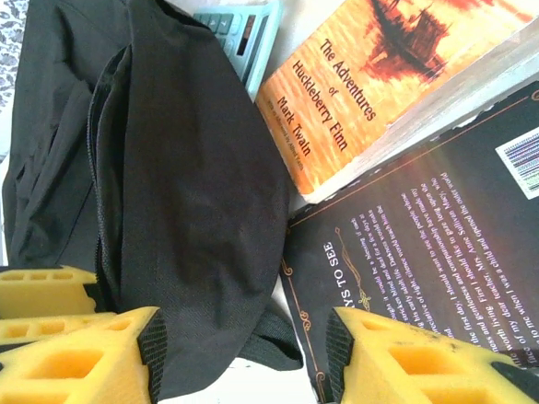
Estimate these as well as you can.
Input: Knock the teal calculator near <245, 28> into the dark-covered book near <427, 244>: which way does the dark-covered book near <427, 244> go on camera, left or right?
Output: Right
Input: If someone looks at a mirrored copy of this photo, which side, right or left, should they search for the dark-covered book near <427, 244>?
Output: Left
